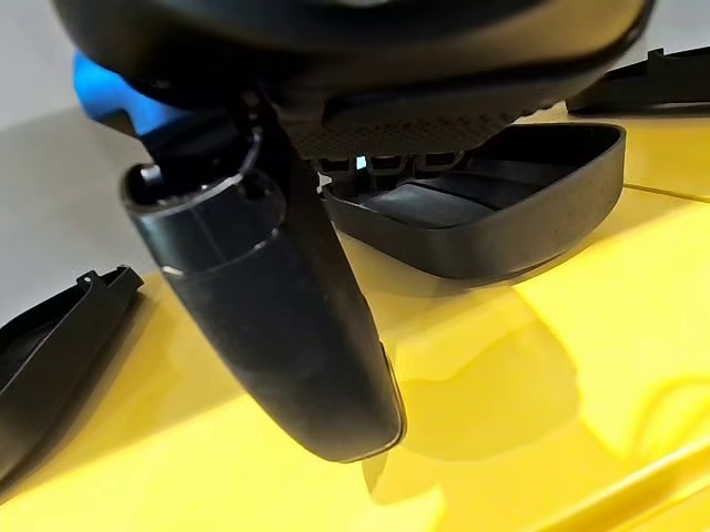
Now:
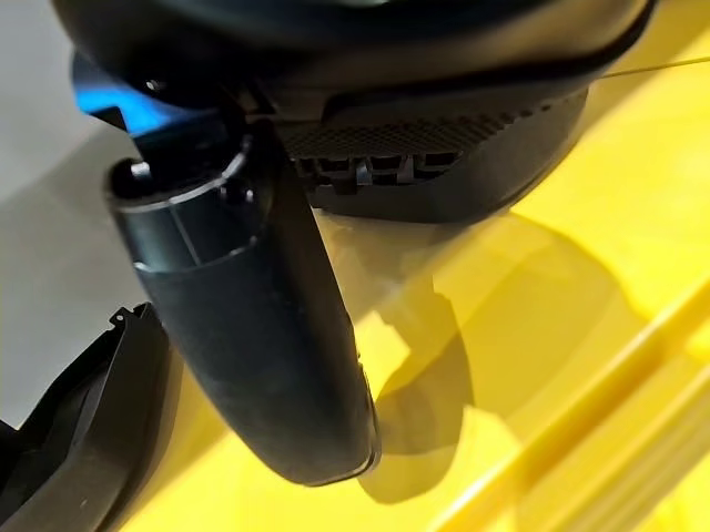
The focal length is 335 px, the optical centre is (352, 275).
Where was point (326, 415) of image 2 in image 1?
on the gripper
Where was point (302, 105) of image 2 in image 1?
on the gripper
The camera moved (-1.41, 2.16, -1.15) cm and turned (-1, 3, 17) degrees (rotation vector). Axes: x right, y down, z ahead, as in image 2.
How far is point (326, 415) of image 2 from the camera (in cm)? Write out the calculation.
Same point in image 1: it moves with the camera, so can't triangulate
Depth ≈ 6.6 cm
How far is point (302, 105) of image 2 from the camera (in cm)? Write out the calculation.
Same point in image 1: it moves with the camera, so can't triangulate
Depth ≈ 5.8 cm
